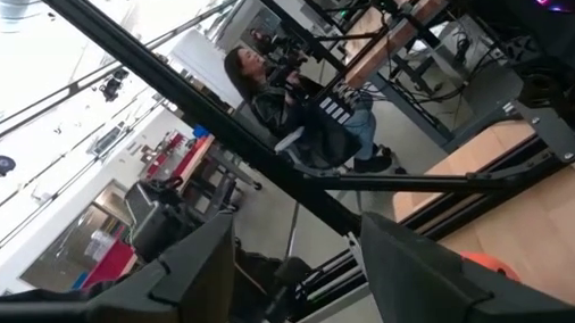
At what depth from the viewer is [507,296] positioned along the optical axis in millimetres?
62

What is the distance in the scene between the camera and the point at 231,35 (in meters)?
5.304

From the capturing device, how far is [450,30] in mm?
2782

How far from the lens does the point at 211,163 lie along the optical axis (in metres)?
5.011

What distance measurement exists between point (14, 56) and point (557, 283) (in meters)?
3.511

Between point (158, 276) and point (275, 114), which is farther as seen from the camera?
point (275, 114)

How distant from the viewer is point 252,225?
4276mm

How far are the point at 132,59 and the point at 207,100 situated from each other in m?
0.124

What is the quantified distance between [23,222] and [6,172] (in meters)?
0.642

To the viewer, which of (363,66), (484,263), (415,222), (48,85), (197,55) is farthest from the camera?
(197,55)

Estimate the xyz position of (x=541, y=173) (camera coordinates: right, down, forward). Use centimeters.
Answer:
(35.2, 1.7, 52.8)

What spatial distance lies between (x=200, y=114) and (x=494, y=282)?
53.2 centimetres

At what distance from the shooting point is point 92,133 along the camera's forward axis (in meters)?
4.731

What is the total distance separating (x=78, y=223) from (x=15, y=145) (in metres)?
1.152

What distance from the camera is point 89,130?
4.706 metres

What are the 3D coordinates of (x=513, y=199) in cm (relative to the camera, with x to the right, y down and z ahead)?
(32.8, 5.6, 55.2)

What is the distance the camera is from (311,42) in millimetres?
1906

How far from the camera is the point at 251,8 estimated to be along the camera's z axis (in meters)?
5.430

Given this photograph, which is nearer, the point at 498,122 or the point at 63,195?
the point at 498,122

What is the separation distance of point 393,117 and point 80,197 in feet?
12.696

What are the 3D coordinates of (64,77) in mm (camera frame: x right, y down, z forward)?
(-2212, -828, 3512)

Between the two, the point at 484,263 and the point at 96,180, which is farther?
the point at 96,180

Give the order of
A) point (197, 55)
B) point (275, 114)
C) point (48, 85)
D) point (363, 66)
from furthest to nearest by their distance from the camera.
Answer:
point (197, 55)
point (48, 85)
point (275, 114)
point (363, 66)
